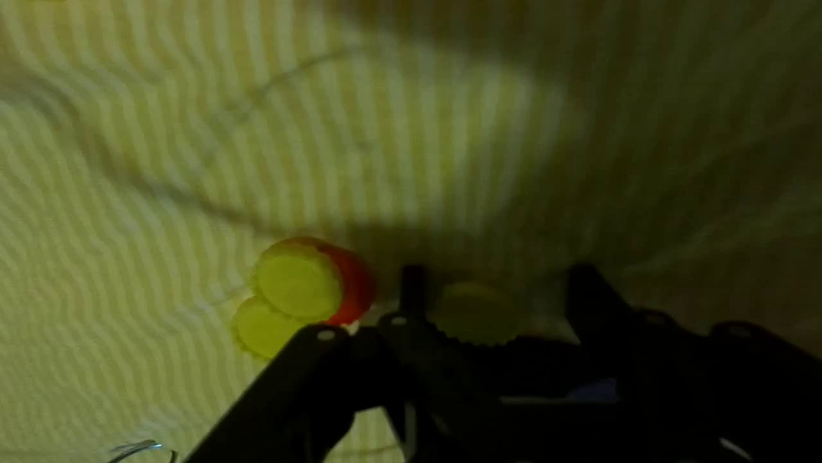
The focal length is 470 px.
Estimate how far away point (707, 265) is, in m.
0.14
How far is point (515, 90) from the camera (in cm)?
11.9
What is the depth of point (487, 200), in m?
0.14
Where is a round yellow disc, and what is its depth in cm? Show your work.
Pixel: (476, 315)
Endpoints: (436, 298), (523, 332)
Apparent size = √((523 − 436)² + (332 − 298)²) = 93 px
Physical size ≈ 3.4 cm
Distance = focal length × physical size ÷ apparent size = 470 × 3.4 ÷ 93 = 17.2 cm
